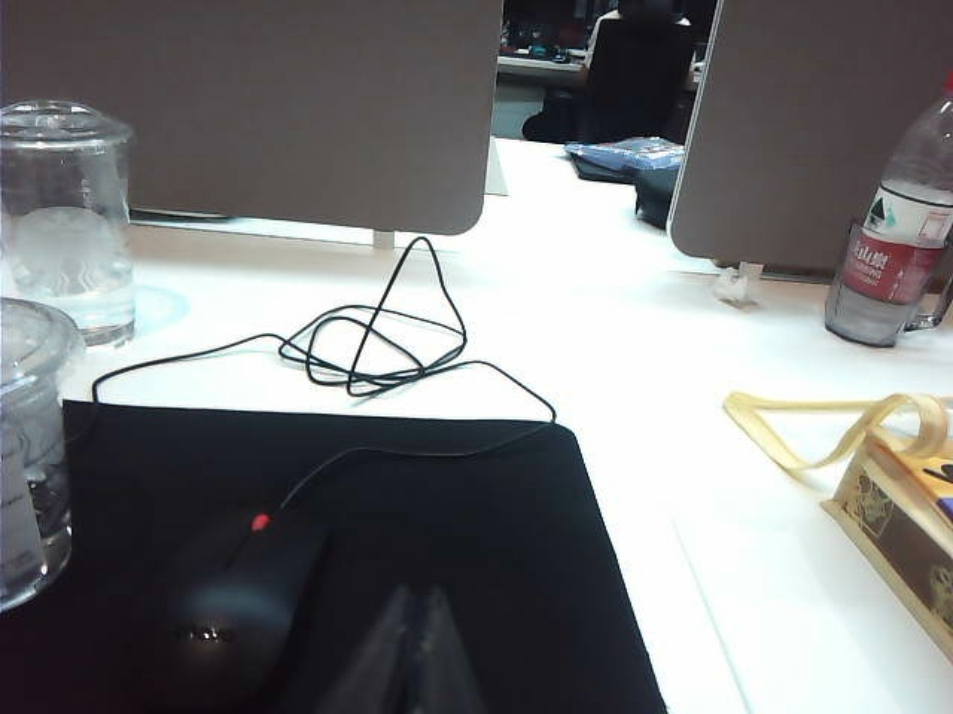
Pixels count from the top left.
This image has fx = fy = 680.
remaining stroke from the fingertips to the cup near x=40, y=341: 15.4 cm
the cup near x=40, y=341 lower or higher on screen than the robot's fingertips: higher
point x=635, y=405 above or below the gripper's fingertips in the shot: above
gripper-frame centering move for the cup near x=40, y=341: left by 16.0 cm; down by 4.7 cm
